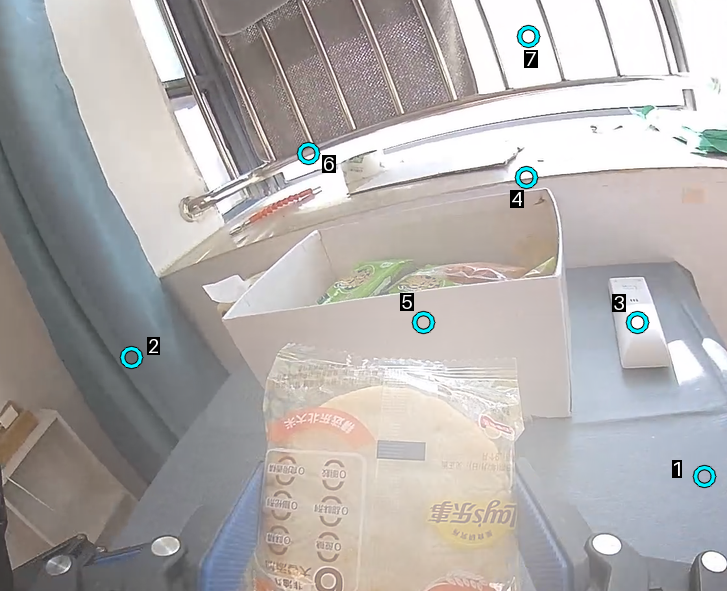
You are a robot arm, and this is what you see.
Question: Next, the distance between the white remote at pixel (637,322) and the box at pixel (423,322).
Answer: About 0.197m, straight-line.

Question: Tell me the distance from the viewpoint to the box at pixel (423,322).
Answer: Roughly 0.263m.

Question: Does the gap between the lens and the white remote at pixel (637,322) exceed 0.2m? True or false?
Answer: True.

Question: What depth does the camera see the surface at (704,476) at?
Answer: Approximately 0.167m.

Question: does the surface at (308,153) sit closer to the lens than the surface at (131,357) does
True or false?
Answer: False.

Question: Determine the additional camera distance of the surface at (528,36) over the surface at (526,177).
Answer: That's about 0.232m.

